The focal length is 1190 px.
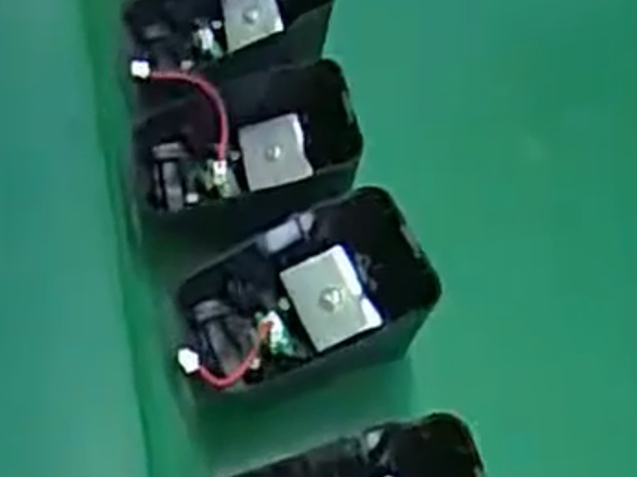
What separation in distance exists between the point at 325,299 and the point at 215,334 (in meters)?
0.03

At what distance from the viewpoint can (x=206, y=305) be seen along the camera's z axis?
35.2 centimetres

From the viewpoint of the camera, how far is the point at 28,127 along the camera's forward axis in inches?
18.72

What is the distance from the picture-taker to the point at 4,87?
465mm

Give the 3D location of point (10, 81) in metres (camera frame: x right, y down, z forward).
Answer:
(-0.124, -0.063, 0.464)

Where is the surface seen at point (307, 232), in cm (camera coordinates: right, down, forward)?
(-0.3, -0.2, 35.2)

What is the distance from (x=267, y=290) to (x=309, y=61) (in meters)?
0.08

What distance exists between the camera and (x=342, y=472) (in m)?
0.32

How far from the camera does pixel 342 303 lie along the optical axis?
34.6 centimetres

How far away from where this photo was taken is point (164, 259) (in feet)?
1.18

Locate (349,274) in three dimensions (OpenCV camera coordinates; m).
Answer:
(0.009, 0.010, 0.350)

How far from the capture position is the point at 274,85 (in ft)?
1.24

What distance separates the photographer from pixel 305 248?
0.35 metres

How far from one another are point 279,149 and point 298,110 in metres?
0.01

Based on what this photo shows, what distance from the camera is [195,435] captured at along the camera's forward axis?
1.165ft
